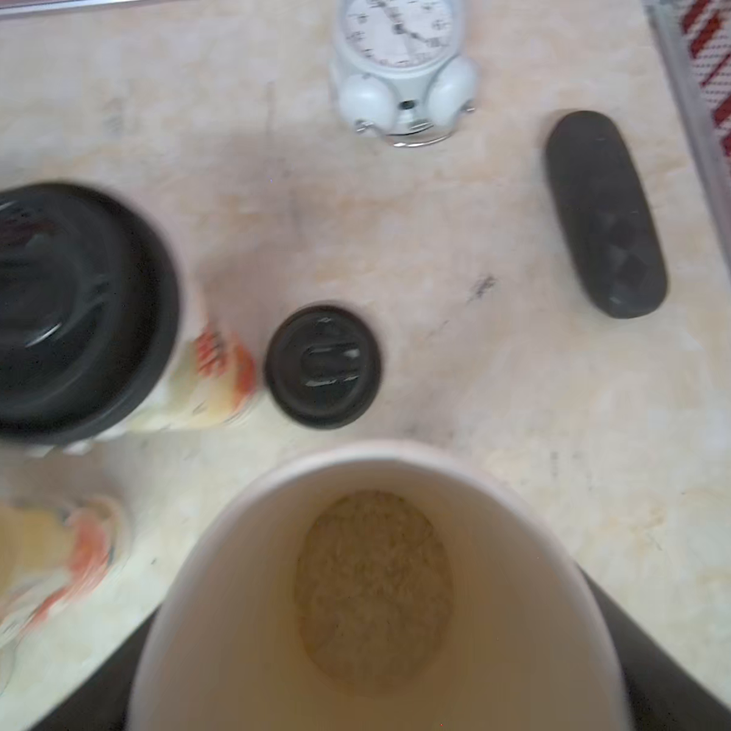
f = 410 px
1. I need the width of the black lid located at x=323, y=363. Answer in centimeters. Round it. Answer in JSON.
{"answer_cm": 9}
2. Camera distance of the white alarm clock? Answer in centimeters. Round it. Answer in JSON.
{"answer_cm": 31}
